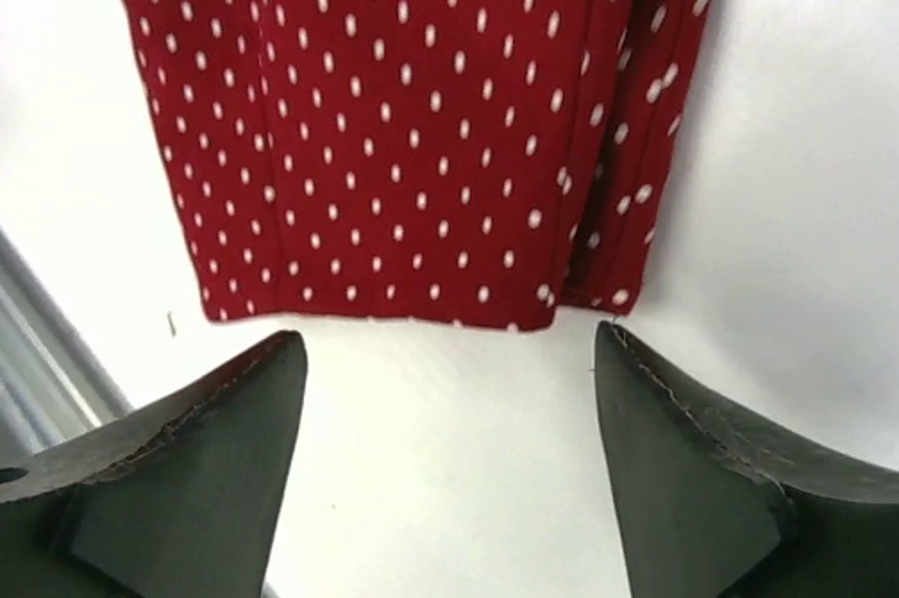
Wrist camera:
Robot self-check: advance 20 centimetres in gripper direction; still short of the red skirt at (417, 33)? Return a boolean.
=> false
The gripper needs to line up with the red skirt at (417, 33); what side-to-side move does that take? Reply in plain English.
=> The off-center distance of the red skirt at (417, 33) from the gripper centerline is 1.0 centimetres to the left.
